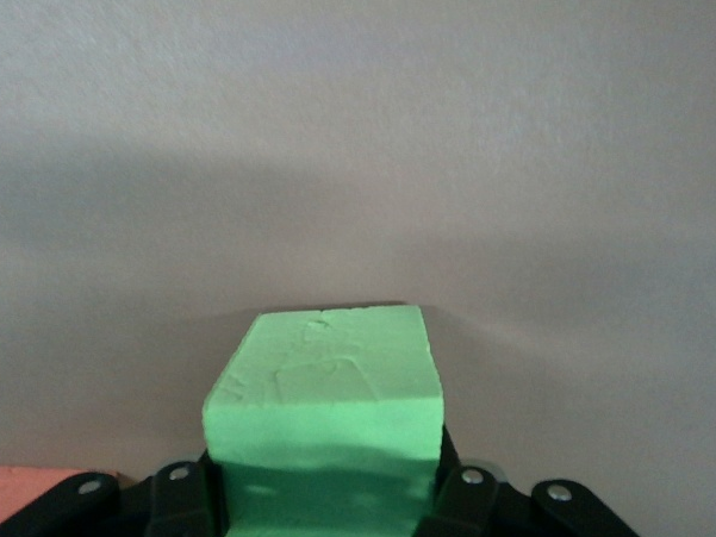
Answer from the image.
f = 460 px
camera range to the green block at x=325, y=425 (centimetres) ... 11
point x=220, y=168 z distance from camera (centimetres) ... 16
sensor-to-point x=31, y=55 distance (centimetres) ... 16
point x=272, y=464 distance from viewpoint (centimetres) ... 12
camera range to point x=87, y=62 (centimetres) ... 16
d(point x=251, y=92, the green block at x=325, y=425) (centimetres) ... 11
